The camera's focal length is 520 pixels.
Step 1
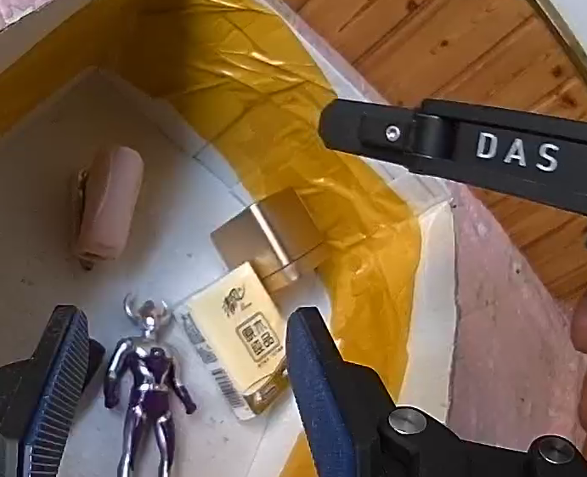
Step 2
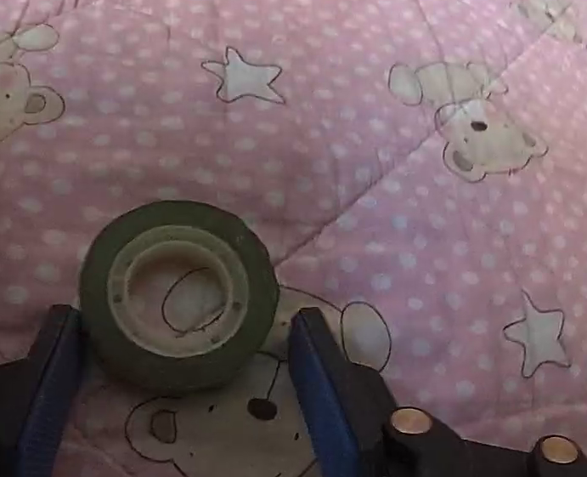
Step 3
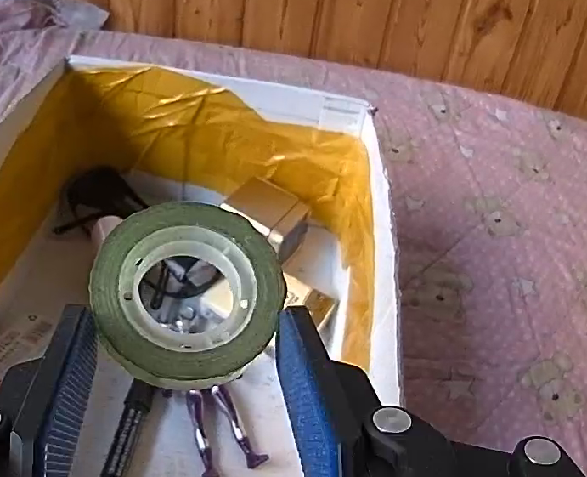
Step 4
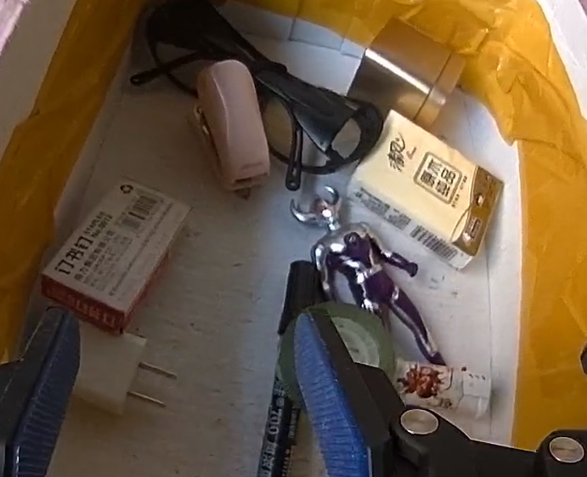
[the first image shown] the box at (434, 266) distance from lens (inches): 11.5
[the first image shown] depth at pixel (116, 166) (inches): 9.8
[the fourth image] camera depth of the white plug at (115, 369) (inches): 7.6
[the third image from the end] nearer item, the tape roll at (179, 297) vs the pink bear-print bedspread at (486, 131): tape roll
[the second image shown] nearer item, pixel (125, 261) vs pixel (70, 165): pixel (125, 261)
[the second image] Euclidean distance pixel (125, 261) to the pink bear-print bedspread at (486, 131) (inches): 5.5
